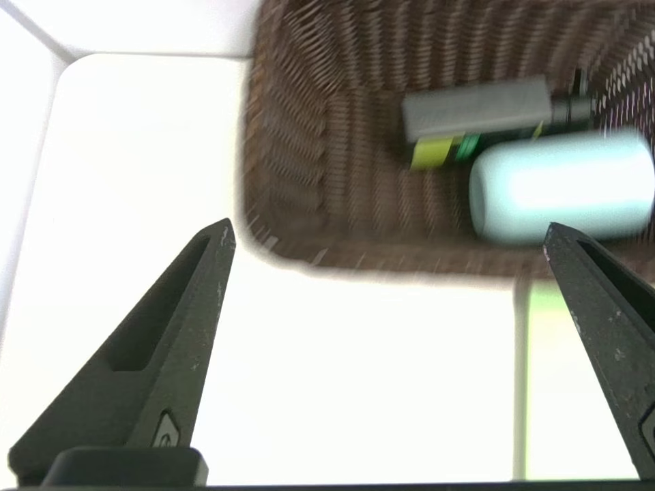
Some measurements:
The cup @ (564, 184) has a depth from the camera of 11.1 inches.
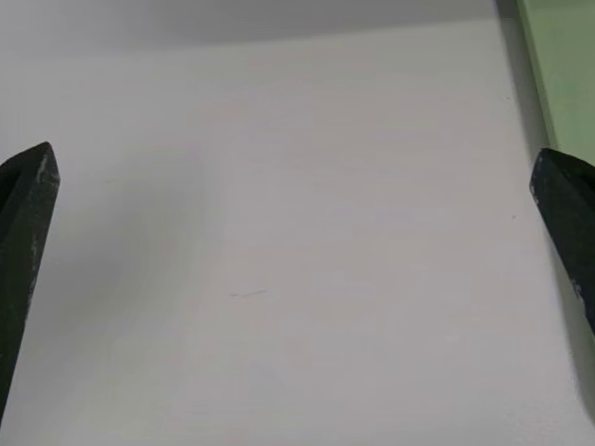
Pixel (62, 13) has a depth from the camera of 12.9 inches.
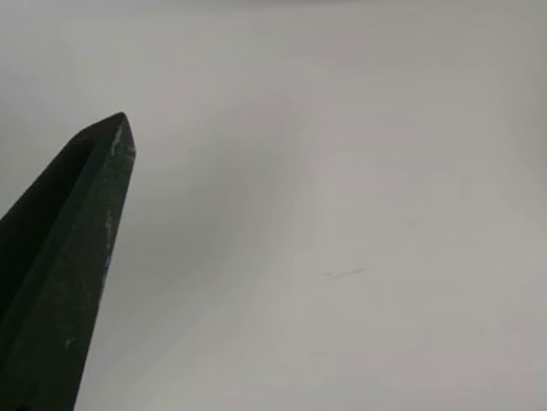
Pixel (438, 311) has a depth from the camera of 11.2 inches.
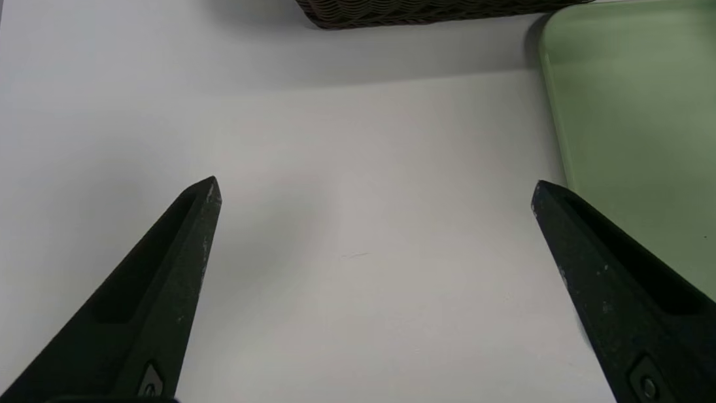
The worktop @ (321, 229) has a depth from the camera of 11.5 inches.
